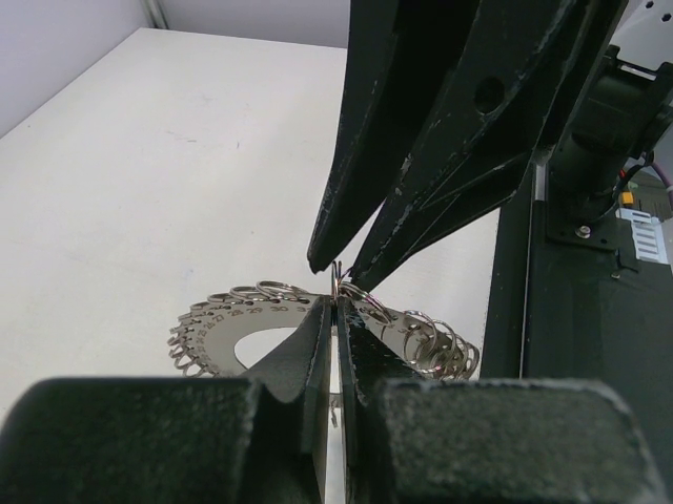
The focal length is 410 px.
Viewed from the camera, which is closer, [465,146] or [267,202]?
[465,146]

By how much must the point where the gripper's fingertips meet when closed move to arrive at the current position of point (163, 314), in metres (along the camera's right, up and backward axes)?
(-0.170, -0.038, -0.253)

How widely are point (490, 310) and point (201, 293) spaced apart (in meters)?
0.28

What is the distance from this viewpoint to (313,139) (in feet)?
1.82

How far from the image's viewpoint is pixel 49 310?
0.41 meters

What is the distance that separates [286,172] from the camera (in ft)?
1.70

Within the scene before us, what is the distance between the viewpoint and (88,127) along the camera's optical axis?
0.60 meters

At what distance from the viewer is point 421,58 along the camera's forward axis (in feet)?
0.41

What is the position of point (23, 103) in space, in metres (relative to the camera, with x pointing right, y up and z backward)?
(-0.482, 0.238, -0.624)

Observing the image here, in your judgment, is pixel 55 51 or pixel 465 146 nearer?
pixel 465 146

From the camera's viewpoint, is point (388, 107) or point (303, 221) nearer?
point (388, 107)

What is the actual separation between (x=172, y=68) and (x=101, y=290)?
440 mm

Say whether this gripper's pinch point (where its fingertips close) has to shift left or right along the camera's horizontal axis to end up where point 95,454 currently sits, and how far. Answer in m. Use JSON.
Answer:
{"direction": "left", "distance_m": 0.016}

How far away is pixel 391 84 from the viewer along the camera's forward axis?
126 millimetres

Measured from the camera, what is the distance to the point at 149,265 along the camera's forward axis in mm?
439

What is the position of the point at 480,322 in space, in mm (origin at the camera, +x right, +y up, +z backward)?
(132, -60, -384)

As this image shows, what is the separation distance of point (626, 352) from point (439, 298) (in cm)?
16.4

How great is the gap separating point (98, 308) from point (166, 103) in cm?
35.8

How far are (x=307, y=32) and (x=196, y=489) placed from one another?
0.83m

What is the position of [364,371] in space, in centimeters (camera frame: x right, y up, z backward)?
(0.5, -2.2, -8.2)

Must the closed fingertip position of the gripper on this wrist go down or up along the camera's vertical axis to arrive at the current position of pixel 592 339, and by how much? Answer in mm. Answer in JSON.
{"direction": "down", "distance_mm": 55}

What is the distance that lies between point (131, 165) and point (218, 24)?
41.2cm

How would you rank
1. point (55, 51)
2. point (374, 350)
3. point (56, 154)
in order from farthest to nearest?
point (55, 51), point (56, 154), point (374, 350)

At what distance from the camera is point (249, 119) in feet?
1.93

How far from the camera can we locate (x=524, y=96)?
0.11 metres

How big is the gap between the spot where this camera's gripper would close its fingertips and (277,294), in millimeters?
27

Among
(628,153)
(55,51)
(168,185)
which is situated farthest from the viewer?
(55,51)
